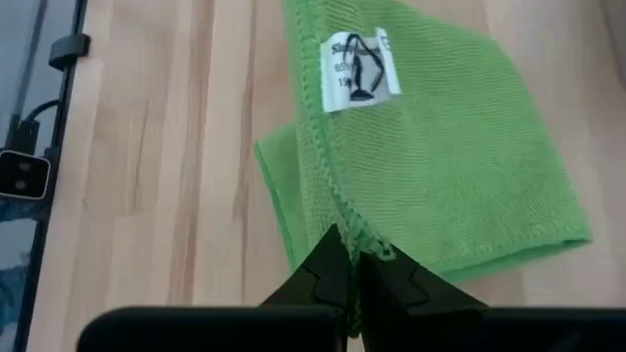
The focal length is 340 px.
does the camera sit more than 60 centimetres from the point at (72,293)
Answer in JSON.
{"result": false}

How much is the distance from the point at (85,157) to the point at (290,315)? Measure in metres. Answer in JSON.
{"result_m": 0.345}

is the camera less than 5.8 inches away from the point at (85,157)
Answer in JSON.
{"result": false}

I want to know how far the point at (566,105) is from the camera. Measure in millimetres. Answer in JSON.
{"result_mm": 204}

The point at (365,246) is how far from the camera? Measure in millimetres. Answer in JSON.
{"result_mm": 86}

